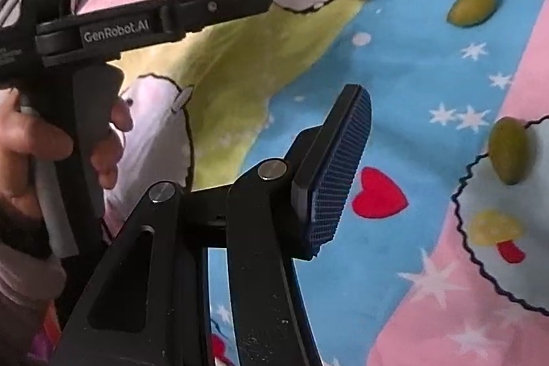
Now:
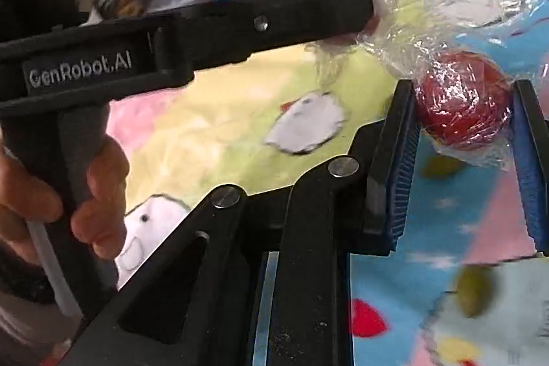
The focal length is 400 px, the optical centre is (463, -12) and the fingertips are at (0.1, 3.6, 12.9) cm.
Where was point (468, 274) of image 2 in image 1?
[503, 131]
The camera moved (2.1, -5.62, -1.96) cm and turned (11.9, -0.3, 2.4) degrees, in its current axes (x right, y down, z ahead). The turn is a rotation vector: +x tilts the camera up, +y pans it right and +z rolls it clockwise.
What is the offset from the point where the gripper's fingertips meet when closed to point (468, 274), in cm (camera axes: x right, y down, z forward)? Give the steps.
Same point in image 1: (503, 131)
Lens distortion: large, but it has little effect on this depth
With the camera's turn undone = (503, 131) rotated by (-11.9, 0.3, -2.4) degrees = (518, 232)
Parallax in x = 518 - 468 = 50 px
Pixels from centre = 518 - 463 = 55 px
Depth = (focal length * move right - pixels from centre * move ahead) / parallax = (400 * 2.1 - 55 * (-1.96)) / 50 = (840 - (-107.8)) / 50 = 947.8 / 50 = 19.0 cm
Right of the camera: about 0.3 cm
Down from the camera: about 16.6 cm
From the fingertips = (right, down, depth) - fingertips = (0.3, 16.6, 19.0) - (0.1, 3.6, 12.9) = (0.2, 13.0, 6.1) cm
Is that point where the fingertips would close? no
